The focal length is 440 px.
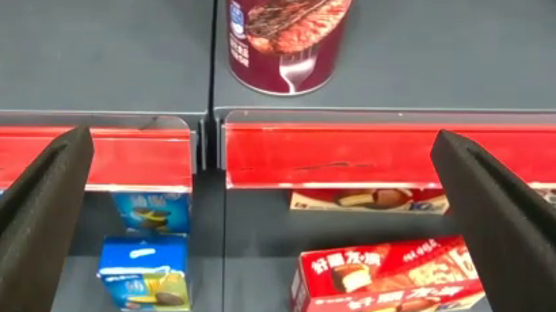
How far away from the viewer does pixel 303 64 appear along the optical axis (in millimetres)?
244

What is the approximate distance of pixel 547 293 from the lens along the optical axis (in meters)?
0.084

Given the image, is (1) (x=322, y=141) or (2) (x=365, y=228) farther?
(2) (x=365, y=228)

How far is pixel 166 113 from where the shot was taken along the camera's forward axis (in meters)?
0.252

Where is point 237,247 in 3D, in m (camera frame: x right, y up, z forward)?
(-0.062, -0.138, 0.668)

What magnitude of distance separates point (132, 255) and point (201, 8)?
0.319 meters

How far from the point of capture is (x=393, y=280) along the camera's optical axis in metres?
0.529

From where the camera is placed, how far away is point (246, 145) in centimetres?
25.7

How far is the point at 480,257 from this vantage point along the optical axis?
107 millimetres

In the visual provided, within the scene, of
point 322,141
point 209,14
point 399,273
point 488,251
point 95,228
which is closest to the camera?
point 488,251

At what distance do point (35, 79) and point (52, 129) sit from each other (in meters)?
0.041

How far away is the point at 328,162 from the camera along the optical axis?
0.265 m

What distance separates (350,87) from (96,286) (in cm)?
52.4

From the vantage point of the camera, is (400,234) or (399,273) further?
(400,234)

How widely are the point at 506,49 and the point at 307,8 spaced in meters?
0.153

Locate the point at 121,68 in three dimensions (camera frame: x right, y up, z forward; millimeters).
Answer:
(-99, 55, 271)

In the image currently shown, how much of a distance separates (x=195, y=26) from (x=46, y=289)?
9.56 inches

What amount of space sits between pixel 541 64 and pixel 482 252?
0.230m

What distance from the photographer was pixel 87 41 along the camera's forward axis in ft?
0.935

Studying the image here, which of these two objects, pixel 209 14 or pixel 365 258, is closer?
pixel 209 14

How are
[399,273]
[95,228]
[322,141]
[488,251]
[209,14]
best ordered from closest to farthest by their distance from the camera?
[488,251] → [322,141] → [209,14] → [399,273] → [95,228]

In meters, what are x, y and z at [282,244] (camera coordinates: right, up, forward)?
(0.005, -0.134, 0.676)

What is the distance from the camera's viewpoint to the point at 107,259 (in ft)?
1.651
